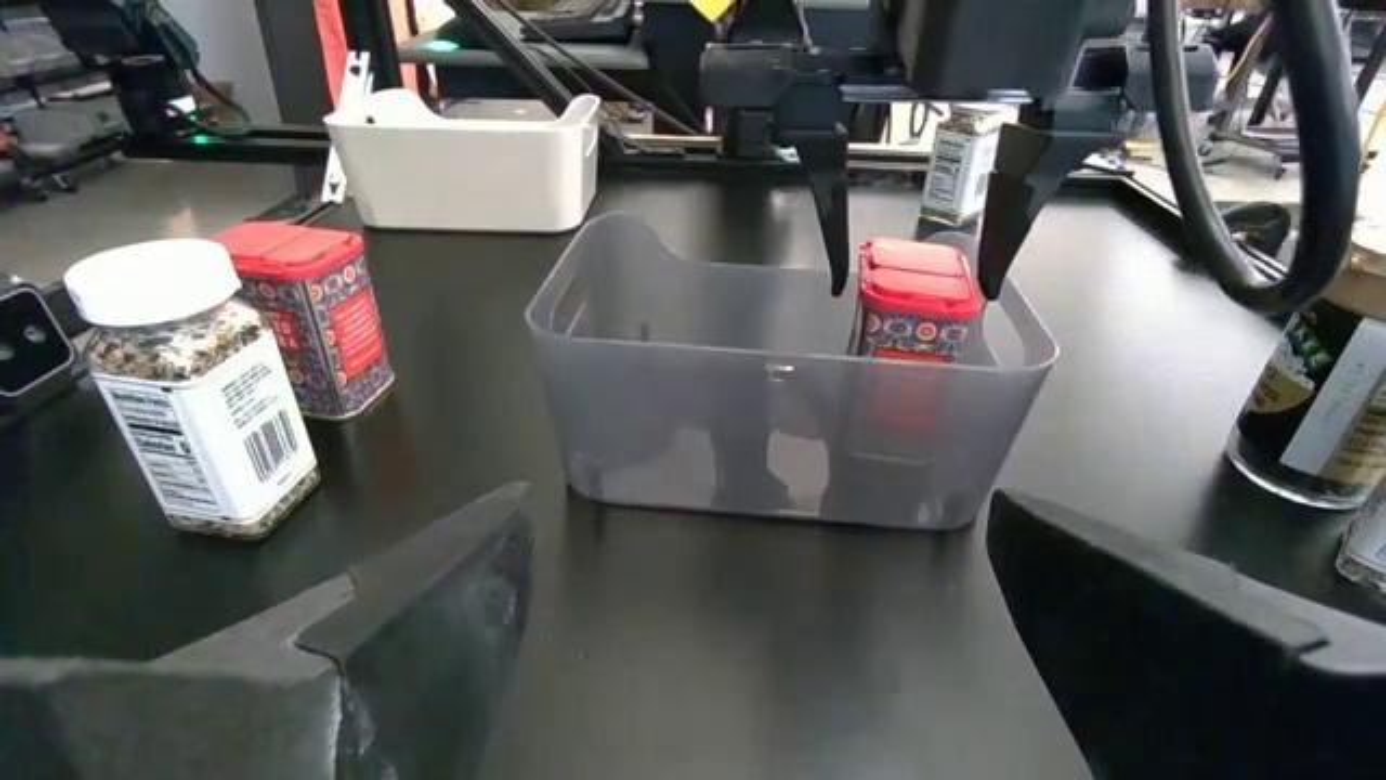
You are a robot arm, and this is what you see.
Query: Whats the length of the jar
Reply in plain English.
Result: It measures roughly 11.9 cm.
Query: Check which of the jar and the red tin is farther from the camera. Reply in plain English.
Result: The red tin sits farther back.
